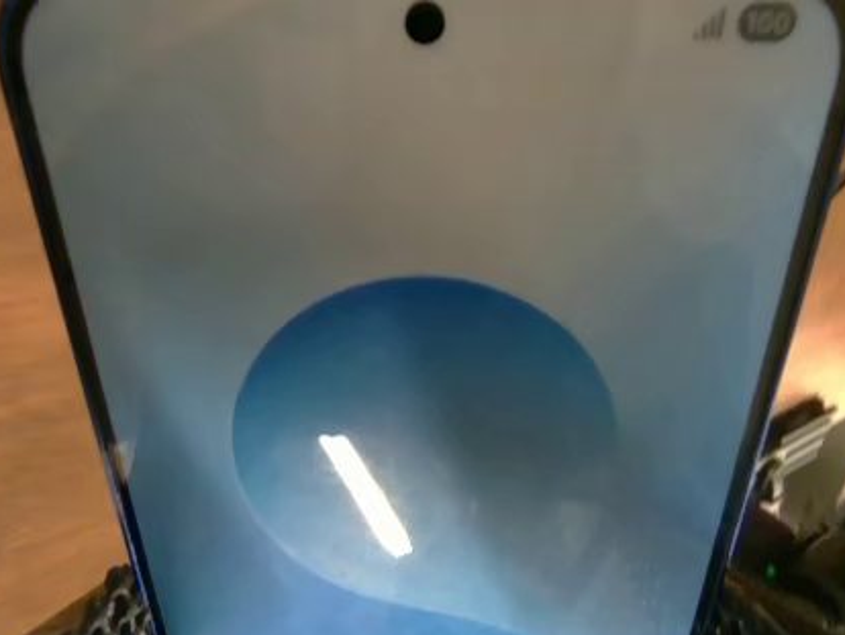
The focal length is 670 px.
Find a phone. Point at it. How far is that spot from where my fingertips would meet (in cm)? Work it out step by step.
Where the fingertips would meet: at (425, 603), depth ≈ 9.5 cm
Phone: at (433, 221), depth ≈ 6.4 cm
Ahead = object depth - fingertip depth = 6.4 - 9.5 = -3.1 cm
Right of the fingertips ≈ 0.1 cm
Down from the fingertips ≈ -4.8 cm
Total distance = √(ahead² + right² + down²) = √((-3.1)² + 0.1² + (-4.8)²) = 5.7 cm
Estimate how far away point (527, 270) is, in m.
0.066
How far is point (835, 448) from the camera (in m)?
0.703
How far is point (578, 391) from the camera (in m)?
0.071
